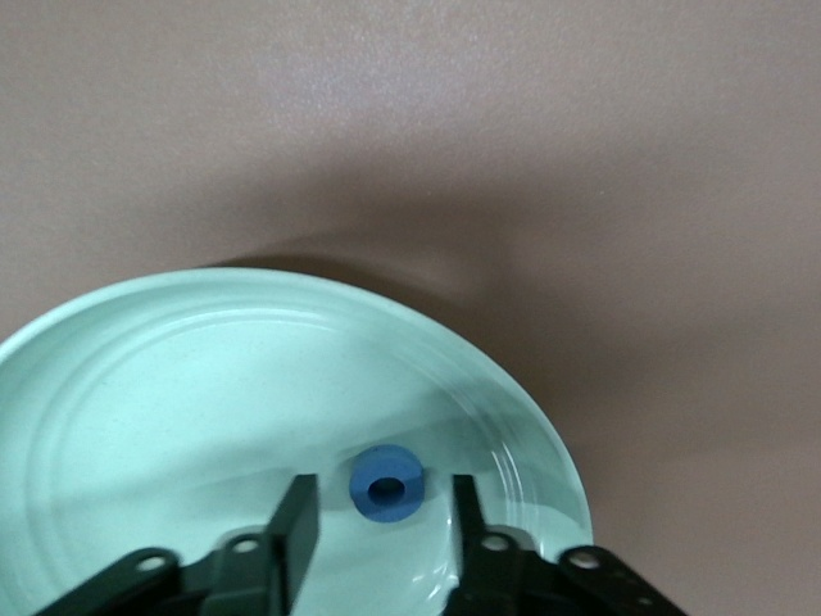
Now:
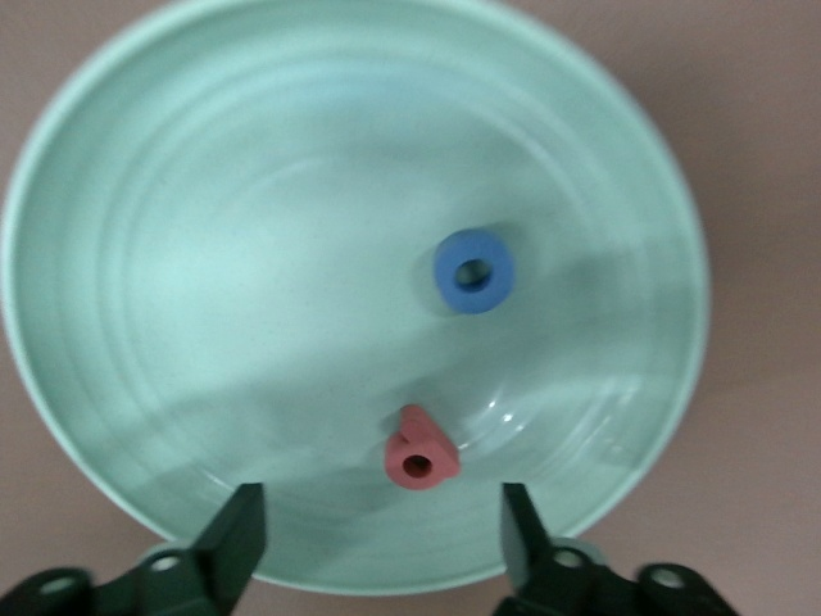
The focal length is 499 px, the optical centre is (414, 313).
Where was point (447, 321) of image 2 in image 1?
[363, 523]
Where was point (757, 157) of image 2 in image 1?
[651, 402]
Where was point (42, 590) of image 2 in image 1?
on the gripper
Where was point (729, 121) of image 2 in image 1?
[625, 373]
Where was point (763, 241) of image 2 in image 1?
[660, 471]
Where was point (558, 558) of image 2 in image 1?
on the gripper
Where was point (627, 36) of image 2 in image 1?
[534, 301]
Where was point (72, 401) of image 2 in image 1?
out of view
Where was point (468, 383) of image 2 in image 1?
[382, 579]
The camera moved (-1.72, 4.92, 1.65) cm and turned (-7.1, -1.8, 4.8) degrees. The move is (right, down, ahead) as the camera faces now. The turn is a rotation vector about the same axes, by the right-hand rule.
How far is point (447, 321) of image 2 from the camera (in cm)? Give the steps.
Same point in image 1: (363, 523)
Lens distortion: small
With the camera's turn undone = (363, 523) rotated by (7.1, 1.8, -4.8) degrees = (395, 456)
Parallax in y = 456 − 321 = 135 px
Pixels from centre = 456 − 313 = 143 px
Depth = (focal length × move down − pixels from centre × move ahead) ÷ parallax = (499 × 4.92 − 143 × 1.65) ÷ 135 = (2455.08 − 235.95) ÷ 135 = 2219.13 ÷ 135 = 16.4 cm
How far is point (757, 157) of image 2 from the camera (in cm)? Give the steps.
Same point in image 1: (651, 402)
Lens distortion: small
With the camera's turn undone = (651, 402) rotated by (7.1, 1.8, -4.8) degrees = (672, 319)
Parallax in y = 319 − 157 = 162 px
Pixels from centre = 319 − 313 = 6 px
Depth = (focal length × move down − pixels from centre × move ahead) ÷ parallax = (499 × 4.92 − 6 × 1.65) ÷ 162 = (2455.08 − 9.9) ÷ 162 = 2445.18 ÷ 162 = 15.1 cm
